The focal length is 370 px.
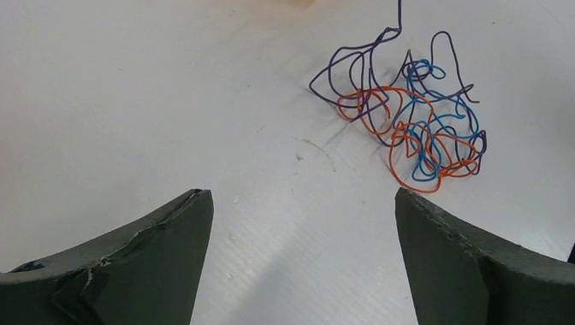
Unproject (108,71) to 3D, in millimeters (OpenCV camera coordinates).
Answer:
(-128, -65, 270)

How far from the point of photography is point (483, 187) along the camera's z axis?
1.033 feet

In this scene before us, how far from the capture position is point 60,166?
24.2cm

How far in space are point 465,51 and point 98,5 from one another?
1.091 feet

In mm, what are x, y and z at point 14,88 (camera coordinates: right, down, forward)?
(-180, -49, 251)

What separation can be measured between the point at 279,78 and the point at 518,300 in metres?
0.260

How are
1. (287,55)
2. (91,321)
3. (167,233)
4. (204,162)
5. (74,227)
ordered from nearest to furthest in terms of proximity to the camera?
(91,321), (167,233), (74,227), (204,162), (287,55)

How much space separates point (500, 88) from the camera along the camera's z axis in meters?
0.359

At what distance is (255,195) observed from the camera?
266mm

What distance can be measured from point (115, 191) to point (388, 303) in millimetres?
201

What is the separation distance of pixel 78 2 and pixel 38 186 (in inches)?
5.64

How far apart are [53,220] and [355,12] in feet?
0.964

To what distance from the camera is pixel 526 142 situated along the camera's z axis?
1.128 ft

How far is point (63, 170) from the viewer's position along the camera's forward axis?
0.794 ft

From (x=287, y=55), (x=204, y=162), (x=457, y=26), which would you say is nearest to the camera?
(x=204, y=162)

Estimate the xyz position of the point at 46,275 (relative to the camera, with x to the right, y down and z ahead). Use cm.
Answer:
(-4.1, 1.9, 6.6)

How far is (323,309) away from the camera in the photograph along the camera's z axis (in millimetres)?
251

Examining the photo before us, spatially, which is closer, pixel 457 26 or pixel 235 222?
pixel 235 222

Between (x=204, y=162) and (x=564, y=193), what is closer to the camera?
(x=204, y=162)

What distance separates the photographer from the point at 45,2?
10.84 inches

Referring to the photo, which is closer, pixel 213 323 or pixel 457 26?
pixel 213 323

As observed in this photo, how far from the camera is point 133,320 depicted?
87 millimetres

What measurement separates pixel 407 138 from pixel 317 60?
0.102 metres
